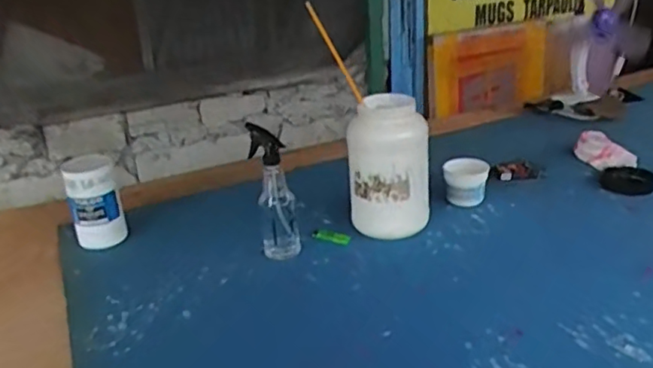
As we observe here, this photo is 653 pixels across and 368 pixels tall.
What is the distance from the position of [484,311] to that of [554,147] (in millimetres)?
688

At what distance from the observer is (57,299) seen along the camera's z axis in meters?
0.98

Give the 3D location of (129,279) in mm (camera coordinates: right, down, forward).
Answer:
(-345, 167, 1051)

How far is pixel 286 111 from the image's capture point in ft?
5.68

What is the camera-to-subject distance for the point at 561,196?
4.094 ft

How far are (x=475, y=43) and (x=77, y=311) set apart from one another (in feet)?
4.39

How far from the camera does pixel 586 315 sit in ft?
2.93

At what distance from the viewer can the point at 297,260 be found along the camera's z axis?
1096mm

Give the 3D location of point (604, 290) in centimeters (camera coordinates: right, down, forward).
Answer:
(44.0, 16.9, 94.5)

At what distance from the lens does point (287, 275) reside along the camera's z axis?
1.04 metres

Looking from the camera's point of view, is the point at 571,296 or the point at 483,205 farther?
the point at 483,205

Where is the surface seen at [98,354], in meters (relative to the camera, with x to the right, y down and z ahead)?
(-0.339, 0.254, 0.890)

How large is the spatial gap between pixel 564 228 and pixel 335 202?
1.672 feet

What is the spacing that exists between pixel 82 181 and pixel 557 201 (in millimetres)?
943

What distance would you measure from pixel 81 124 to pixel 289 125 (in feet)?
1.87

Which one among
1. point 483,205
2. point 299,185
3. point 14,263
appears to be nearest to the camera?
point 14,263

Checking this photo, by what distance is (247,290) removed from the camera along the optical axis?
1010mm

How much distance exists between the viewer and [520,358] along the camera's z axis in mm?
824

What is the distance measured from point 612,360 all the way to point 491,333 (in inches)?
6.36

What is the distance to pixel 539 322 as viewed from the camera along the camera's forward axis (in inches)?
35.00

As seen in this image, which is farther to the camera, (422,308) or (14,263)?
(14,263)

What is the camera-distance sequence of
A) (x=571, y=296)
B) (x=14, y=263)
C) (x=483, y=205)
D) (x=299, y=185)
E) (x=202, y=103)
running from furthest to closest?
(x=202, y=103) > (x=299, y=185) > (x=483, y=205) > (x=14, y=263) > (x=571, y=296)
